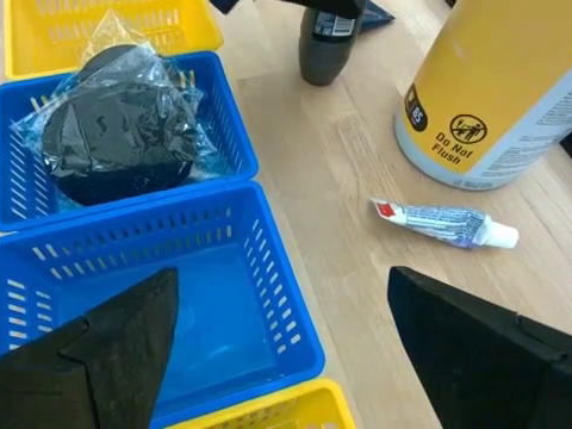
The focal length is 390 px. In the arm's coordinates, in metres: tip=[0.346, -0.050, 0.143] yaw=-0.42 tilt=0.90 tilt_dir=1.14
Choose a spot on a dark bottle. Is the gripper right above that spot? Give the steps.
Dark bottle: pixel (329, 30)
Spot straight below the gripper: (257, 370)
Error right in the image ≈ 0.056 m
Error up in the image ≈ 0.240 m
Image right, in the arm's axes = (cos(yaw), sin(yaw)) = (cos(-0.42), sin(-0.42)) = (0.913, -0.408)
Image up, in the arm's axes = (-sin(yaw), cos(yaw)) = (0.408, 0.913)
Move = error right · image right + error up · image up = 0.056 · (0.913, -0.408) + 0.240 · (0.408, 0.913) = (0.149, 0.196) m
New position = tip + move = (0.346, -0.050) + (0.149, 0.196) = (0.495, 0.146) m
Distance to move = √(0.149² + 0.196²) = 0.246 m
Lined up (within 0.02 m)? 0.246 ≥ 0.02, so no
